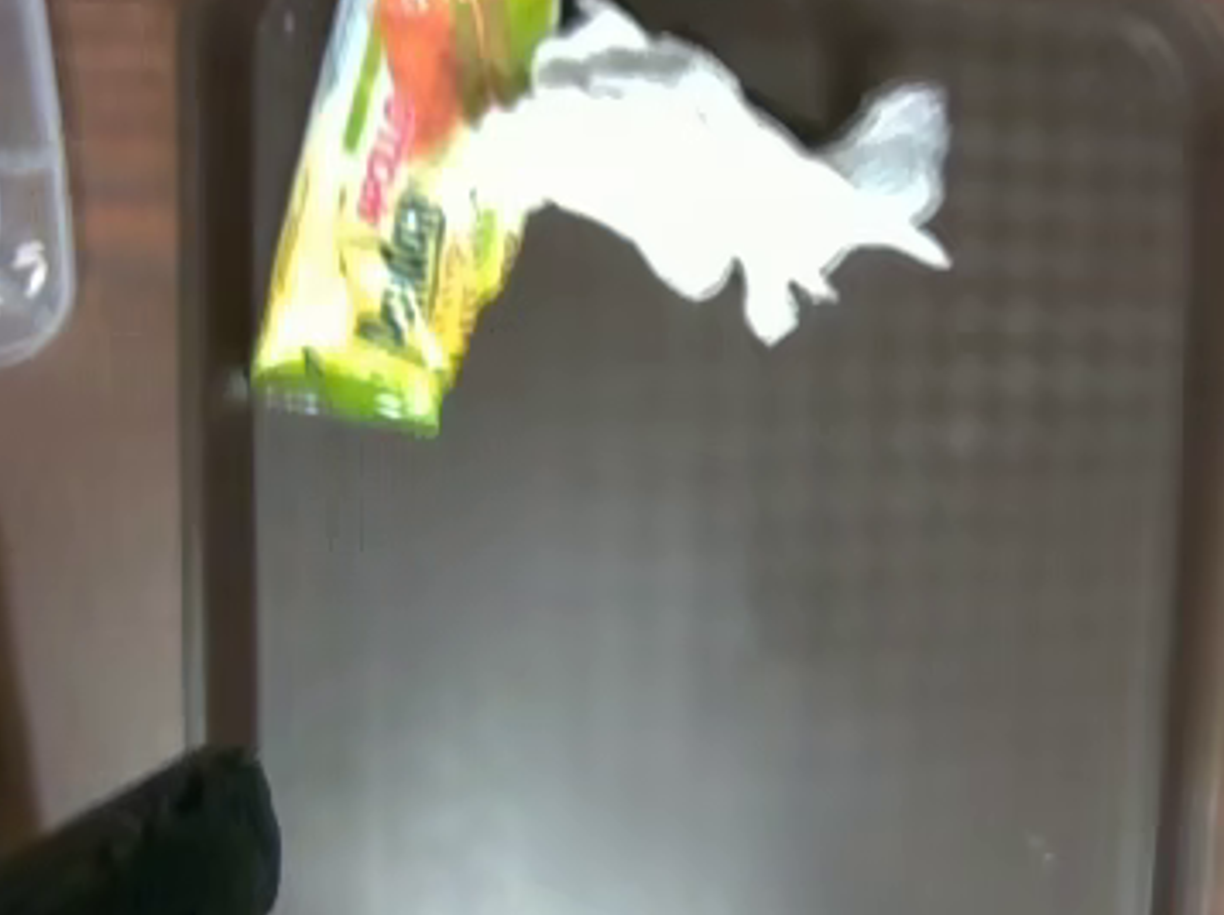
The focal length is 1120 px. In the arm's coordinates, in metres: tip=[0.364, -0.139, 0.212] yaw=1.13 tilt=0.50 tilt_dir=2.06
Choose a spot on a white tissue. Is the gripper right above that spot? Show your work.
White tissue: pixel (632, 142)
Spot straight below the gripper: (498, 481)
Offset right in the image ≈ 0.030 m
Offset up in the image ≈ 0.087 m
Image right, in the arm's axes = (cos(yaw), sin(yaw)) = (cos(1.13), sin(1.13)) = (0.427, 0.904)
Image up, in the arm's axes = (-sin(yaw), cos(yaw)) = (-0.904, 0.427)
Move = offset right × image right + offset up × image up = 0.030 × (0.427, 0.904) + 0.087 × (-0.904, 0.427) = (-0.066, 0.064) m
Target = tip + move = (0.364, -0.139) + (-0.066, 0.064) = (0.298, -0.075) m
Length of the move = √((-0.066)² + 0.064²) = 0.092 m
Lined up (within 0.02 m)? 0.092 ≥ 0.02, so no
